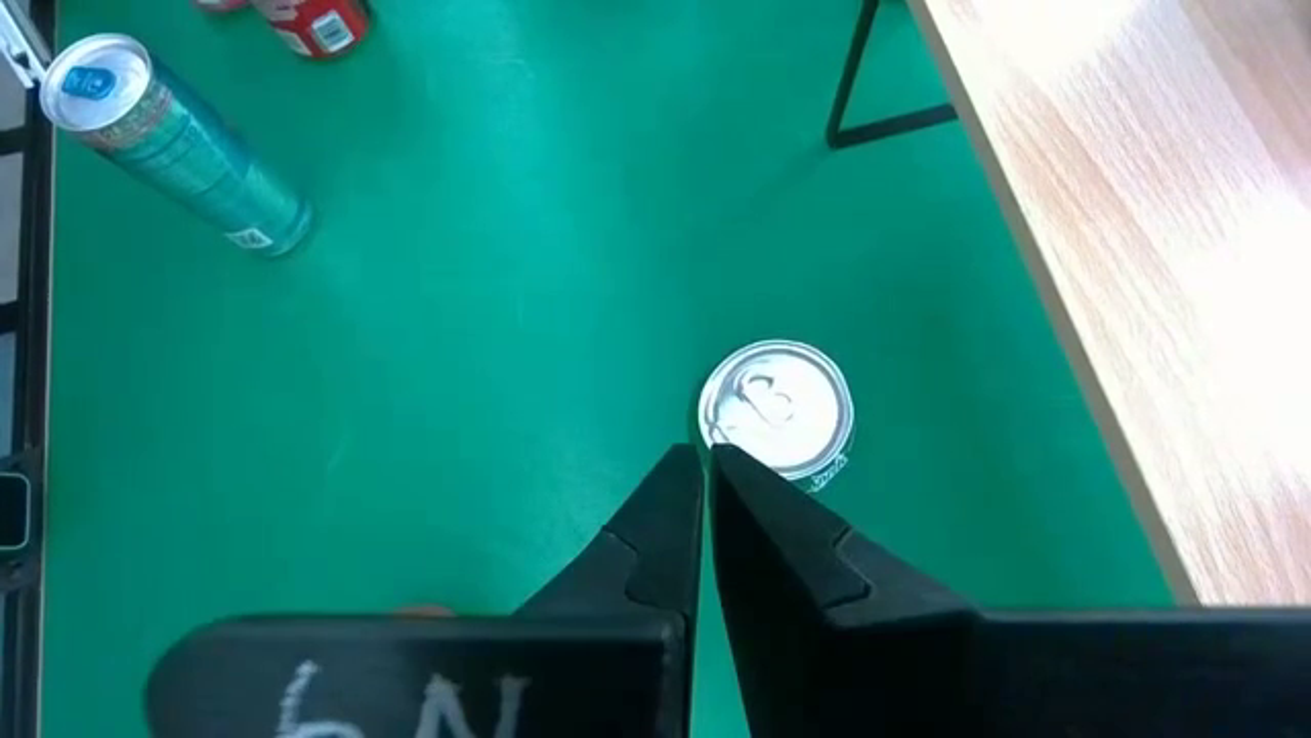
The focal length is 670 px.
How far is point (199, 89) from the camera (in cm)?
46.2
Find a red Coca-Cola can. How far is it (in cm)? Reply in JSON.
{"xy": [308, 29], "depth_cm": 42.7}
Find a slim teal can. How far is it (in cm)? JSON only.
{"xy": [115, 99], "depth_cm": 29.7}
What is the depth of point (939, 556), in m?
0.34
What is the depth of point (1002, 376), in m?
0.36
